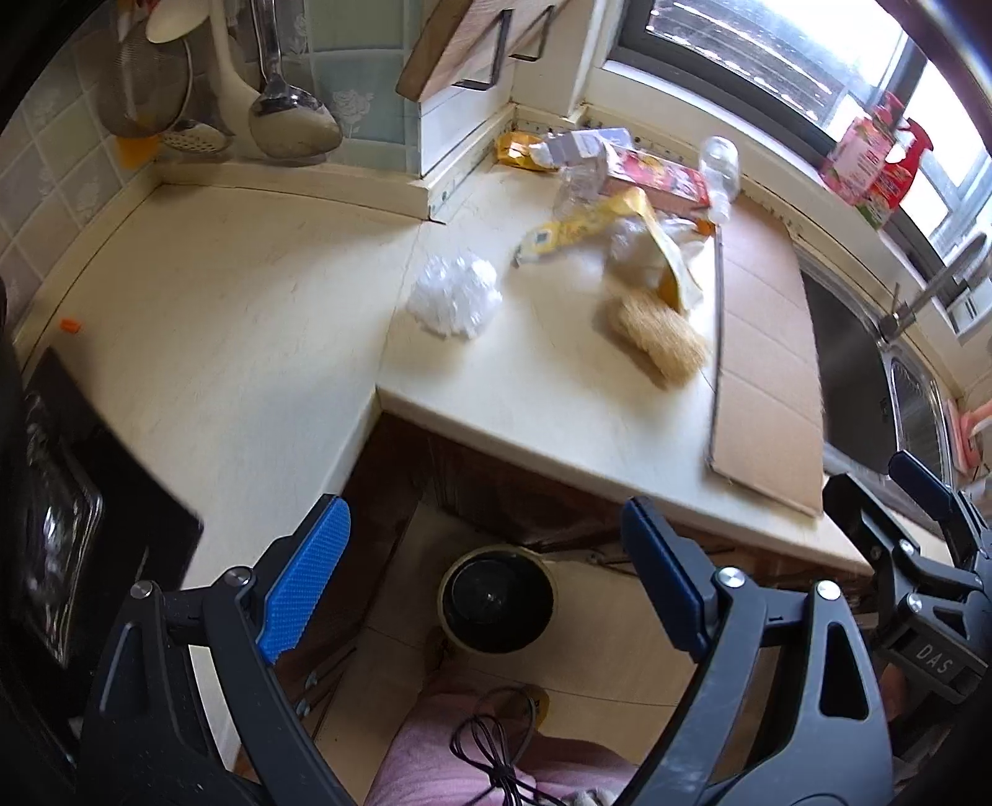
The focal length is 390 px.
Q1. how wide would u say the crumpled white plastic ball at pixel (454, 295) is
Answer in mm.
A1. Around 74 mm, I'd say.

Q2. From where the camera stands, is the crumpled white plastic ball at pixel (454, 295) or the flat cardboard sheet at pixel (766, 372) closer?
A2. Pretty sure it's the crumpled white plastic ball.

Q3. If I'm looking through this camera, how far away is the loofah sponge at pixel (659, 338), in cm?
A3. Maybe 33 cm.

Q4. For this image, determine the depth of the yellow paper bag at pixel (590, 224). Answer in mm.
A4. 354 mm, roughly.

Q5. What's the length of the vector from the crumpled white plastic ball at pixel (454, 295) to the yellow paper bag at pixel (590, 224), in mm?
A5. They're about 164 mm apart.

